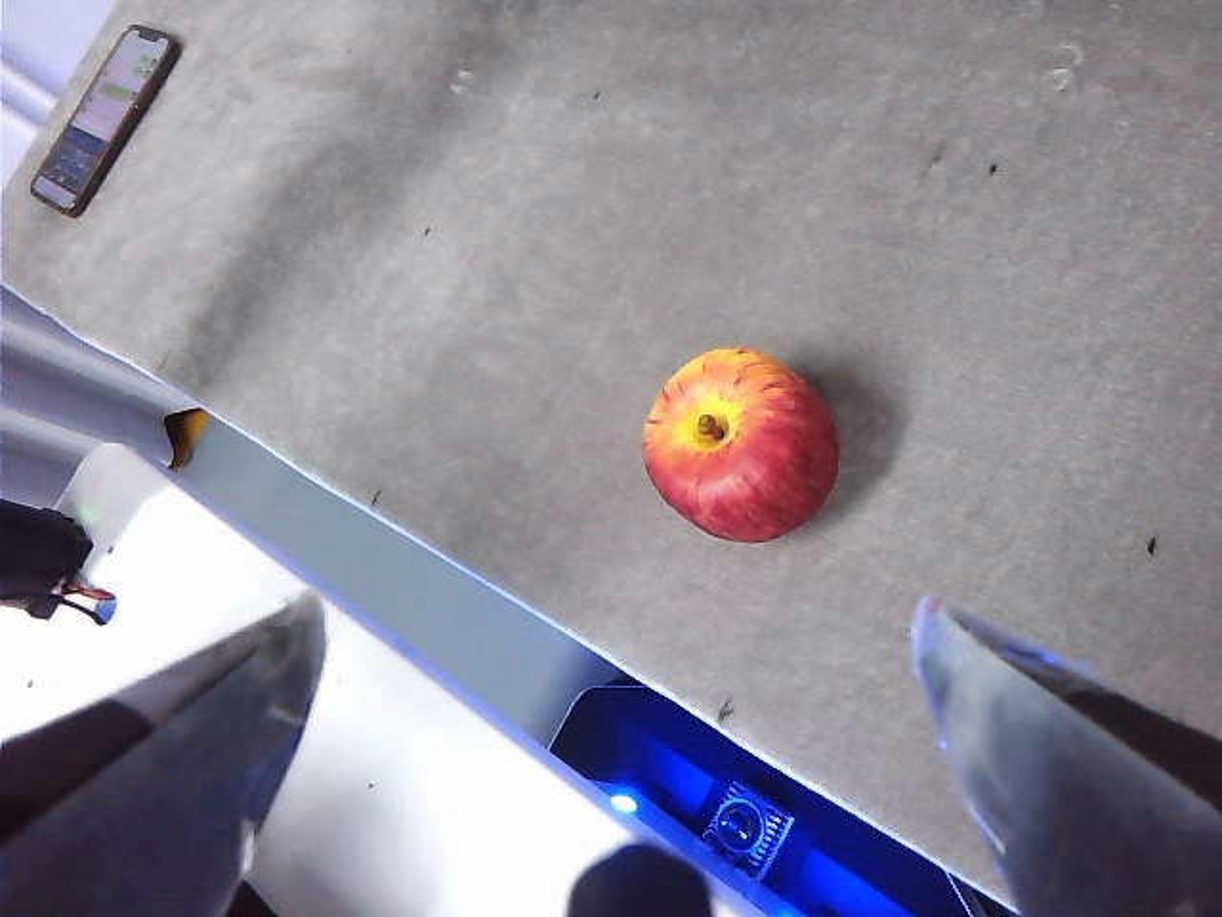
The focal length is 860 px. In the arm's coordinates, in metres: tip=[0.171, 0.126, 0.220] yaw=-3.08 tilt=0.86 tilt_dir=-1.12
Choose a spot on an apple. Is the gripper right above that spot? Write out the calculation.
Apple: at (741, 444)
Going straight down, the gripper lands at: (854, 743)
Error right in the image ≈ -0.019 m
Error up in the image ≈ 0.094 m
Image right, in the arm's axes = (cos(yaw), sin(yaw)) = (cos(-3.08), sin(-3.08)) = (-0.998, -0.062)
Image up, in the arm's axes = (-sin(yaw), cos(yaw)) = (0.062, -0.998)
Move = error right × image right + error up × image up = -0.019 × (-0.998, -0.062) + 0.094 × (0.062, -0.998) = (0.025, -0.093) m
New position = tip + move = (0.171, 0.126) + (0.025, -0.093) = (0.196, 0.033) m
Length of the move = √(0.025² + (-0.093)²) = 0.096 m
Lined up (within 0.02 m)? 0.096 ≥ 0.02, so no
